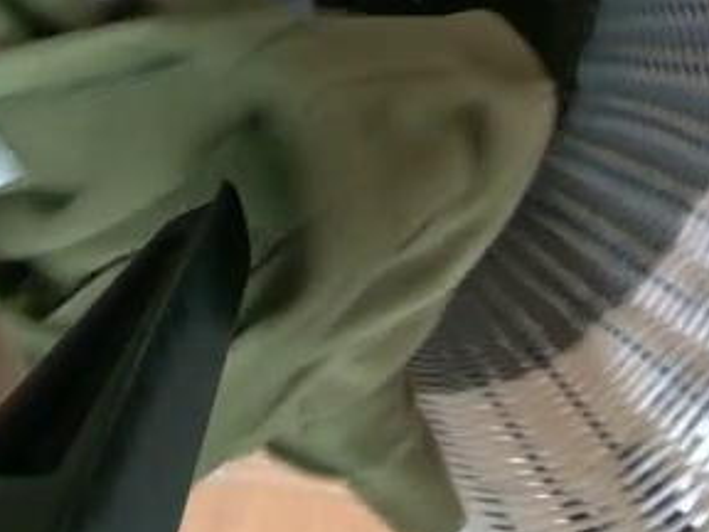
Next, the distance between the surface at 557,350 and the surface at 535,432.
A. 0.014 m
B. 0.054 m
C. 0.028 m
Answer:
B
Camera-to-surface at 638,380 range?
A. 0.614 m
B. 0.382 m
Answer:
B
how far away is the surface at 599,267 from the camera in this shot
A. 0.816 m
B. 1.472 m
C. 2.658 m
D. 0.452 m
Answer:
D
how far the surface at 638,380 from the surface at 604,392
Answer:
0.019 m
